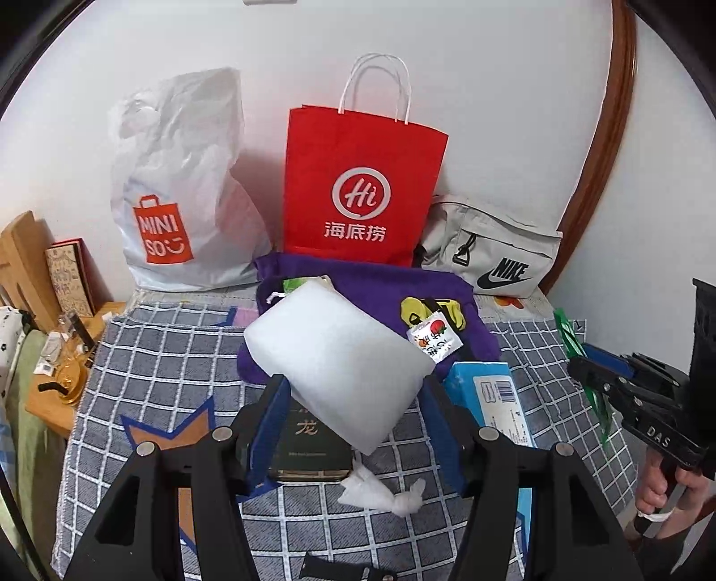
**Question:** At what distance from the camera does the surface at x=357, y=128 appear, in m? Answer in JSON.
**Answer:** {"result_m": 0.307}

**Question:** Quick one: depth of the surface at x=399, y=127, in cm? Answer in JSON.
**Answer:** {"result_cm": 31.1}

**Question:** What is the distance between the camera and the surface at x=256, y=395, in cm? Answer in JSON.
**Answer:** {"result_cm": 29.4}

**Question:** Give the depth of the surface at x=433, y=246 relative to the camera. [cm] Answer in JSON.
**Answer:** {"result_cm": 47.9}

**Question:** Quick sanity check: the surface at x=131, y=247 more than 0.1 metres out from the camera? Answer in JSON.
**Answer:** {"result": true}

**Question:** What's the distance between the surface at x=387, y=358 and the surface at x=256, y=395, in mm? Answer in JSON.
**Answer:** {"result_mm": 229}

